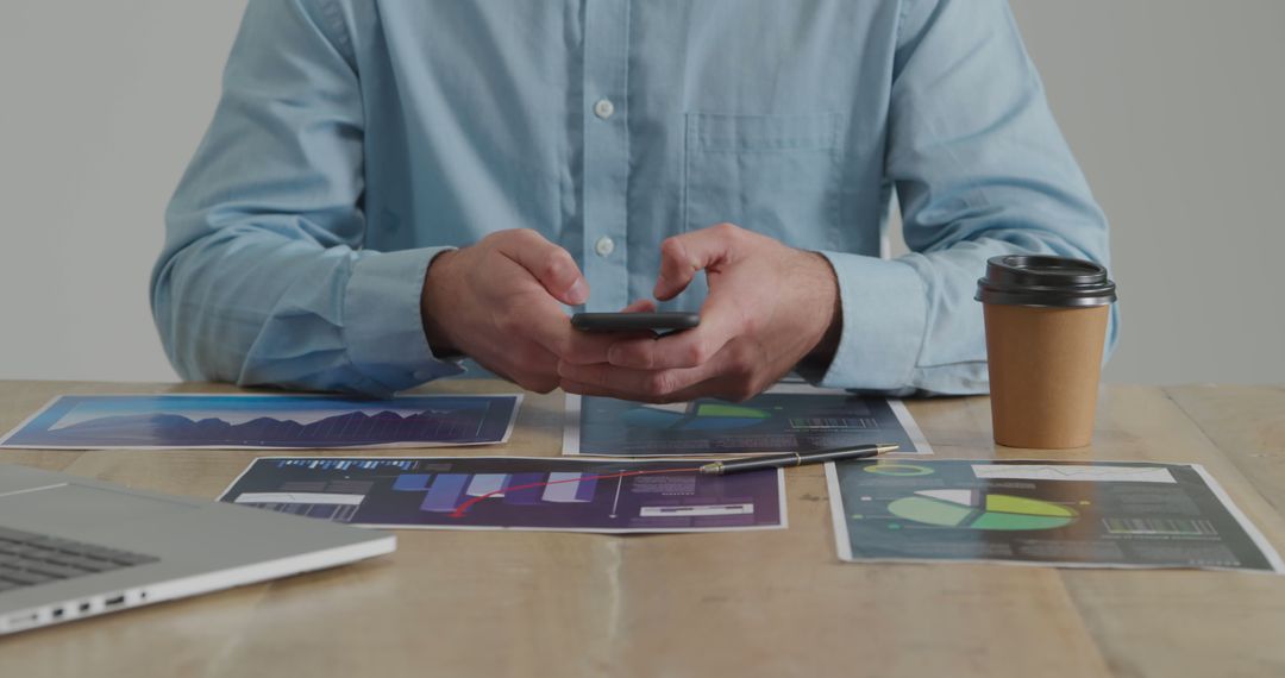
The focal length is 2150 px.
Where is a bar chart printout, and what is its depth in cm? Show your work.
Position in the image: (513, 493)
Edge pixels: (227, 488), (783, 500)
Size in the image = sqrt((783 - 227)^2 + (500 - 488)^2) = 556 px
True size ≈ 30.1 cm
Depth = focal length * true size / size in the image = 2150 * 30.1 / 556 = 116.4 cm
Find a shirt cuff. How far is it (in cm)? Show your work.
Position in the image: (390, 320)
Edge pixels: (382, 252), (401, 389)
Size in the image = sqrt((401 - 382)^2 + (389 - 252)^2) = 138 px
True size ≈ 9.1 cm
Depth = focal length * true size / size in the image = 2150 * 9.1 / 138 = 141.8 cm
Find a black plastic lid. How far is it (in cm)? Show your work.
Position in the image: (1044, 281)
Edge pixels: (978, 280), (1114, 286)
Size in the image = sqrt((1114 - 978)^2 + (286 - 280)^2) = 136 px
True size ≈ 7.9 cm
Depth = focal length * true size / size in the image = 2150 * 7.9 / 136 = 124.9 cm
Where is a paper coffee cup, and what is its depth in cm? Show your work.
Position in the image: (1044, 347)
Edge pixels: (1044, 257), (1044, 447)
Size in the image = 447 - 257 = 190 px
True size ≈ 11.2 cm
Depth = focal length * true size / size in the image = 2150 * 11.2 / 190 = 126.7 cm
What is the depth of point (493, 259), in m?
1.35
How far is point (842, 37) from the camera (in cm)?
163.9
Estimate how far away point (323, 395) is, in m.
1.43
